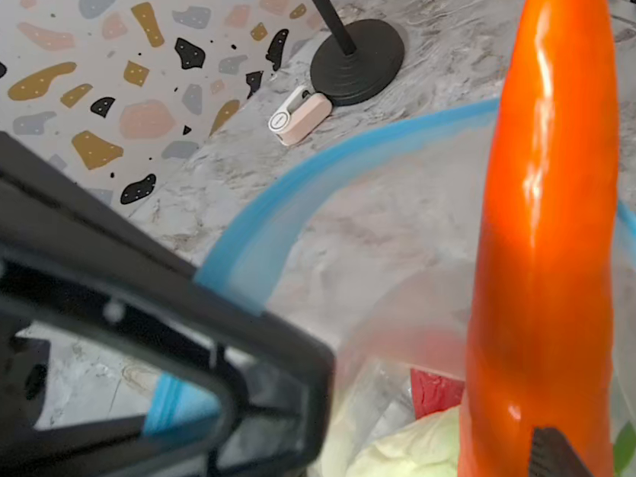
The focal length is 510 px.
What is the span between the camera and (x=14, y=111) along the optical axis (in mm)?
600

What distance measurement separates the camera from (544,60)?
0.089 metres

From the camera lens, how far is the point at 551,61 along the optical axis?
8.8cm

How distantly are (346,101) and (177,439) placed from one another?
501 millimetres

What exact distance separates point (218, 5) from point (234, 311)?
0.630 meters

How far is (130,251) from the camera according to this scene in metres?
0.087

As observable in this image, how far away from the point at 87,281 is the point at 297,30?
2.258ft

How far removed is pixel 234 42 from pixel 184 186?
0.622 ft

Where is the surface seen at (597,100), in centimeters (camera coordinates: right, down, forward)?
(5.4, -2.5, 8.8)

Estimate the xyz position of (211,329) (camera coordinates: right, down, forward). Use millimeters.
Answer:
(-14, 11, 80)

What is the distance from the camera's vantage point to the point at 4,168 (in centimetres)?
9.6

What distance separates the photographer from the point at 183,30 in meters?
0.636

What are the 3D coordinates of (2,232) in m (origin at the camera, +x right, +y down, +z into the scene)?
(-0.040, -0.002, 0.078)

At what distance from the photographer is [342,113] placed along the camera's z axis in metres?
0.560

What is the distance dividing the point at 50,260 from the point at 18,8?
58.1cm

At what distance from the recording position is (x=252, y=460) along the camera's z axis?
0.084m

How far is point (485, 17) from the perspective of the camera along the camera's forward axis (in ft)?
1.699

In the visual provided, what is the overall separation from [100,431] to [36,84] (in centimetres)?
58.7
